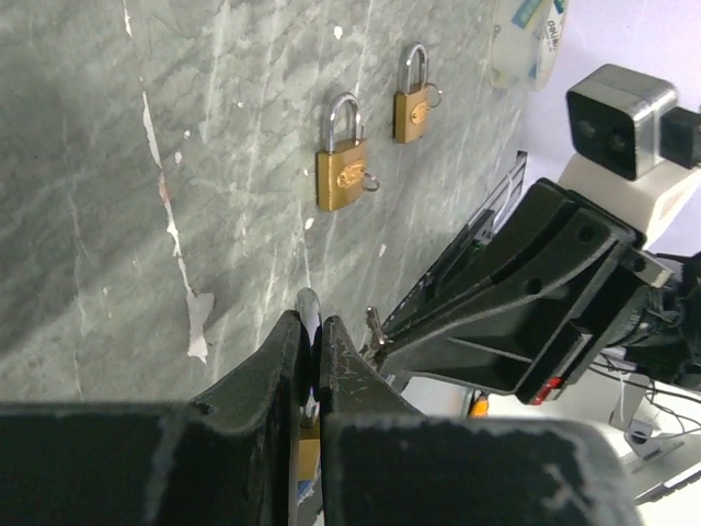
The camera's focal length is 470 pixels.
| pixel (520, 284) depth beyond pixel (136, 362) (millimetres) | 48 |
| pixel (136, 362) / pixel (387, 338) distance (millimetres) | 111 |
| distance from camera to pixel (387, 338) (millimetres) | 226 |
